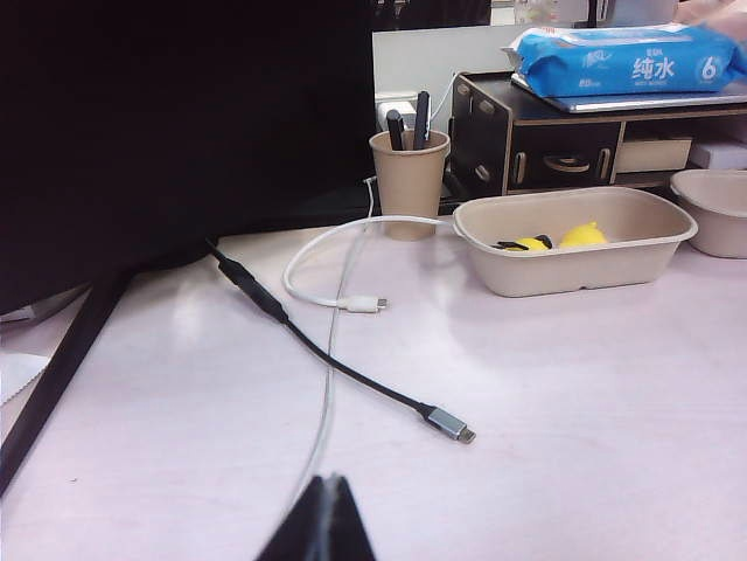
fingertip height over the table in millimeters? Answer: The drop is 151 mm.
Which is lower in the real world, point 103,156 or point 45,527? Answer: Point 45,527 is lower.
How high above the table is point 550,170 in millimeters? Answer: Its height is 63 mm.
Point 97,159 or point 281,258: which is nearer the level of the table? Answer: It's point 281,258.
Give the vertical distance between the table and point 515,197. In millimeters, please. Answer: It's 49 mm up.
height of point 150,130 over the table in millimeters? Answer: Its height is 138 mm.
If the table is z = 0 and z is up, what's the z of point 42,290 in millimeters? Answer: It's 45 mm up.
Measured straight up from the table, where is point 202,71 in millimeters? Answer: It's 171 mm up.
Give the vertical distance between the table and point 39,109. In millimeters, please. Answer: Its height is 165 mm.
